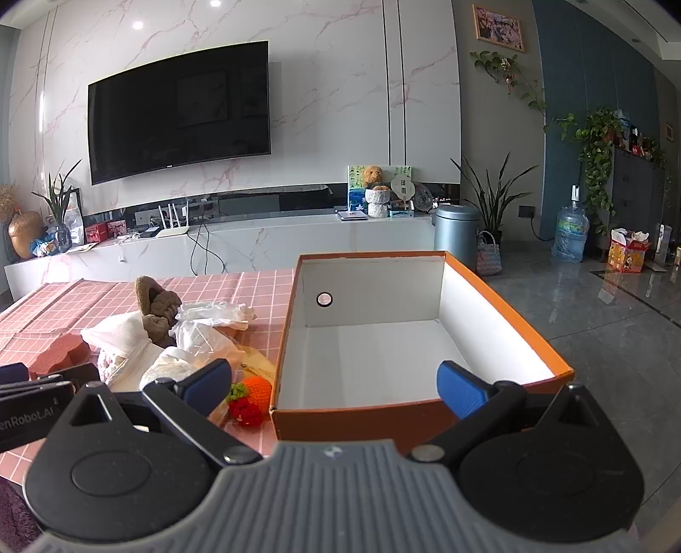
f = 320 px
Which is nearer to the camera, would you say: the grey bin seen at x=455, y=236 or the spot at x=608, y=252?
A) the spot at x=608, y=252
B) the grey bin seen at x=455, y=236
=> B) the grey bin seen at x=455, y=236
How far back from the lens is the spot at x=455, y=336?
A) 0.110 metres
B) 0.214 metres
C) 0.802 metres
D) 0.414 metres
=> D) 0.414 metres
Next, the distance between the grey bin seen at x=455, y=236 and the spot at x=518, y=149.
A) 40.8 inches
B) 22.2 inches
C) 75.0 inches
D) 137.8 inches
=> A) 40.8 inches
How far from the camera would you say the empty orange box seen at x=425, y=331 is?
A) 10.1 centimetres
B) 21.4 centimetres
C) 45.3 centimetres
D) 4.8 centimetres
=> C) 45.3 centimetres
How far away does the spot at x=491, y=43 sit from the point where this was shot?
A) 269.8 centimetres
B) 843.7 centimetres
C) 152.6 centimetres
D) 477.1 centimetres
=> C) 152.6 centimetres
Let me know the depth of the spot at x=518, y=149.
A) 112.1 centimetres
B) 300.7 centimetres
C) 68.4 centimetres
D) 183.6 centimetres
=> D) 183.6 centimetres
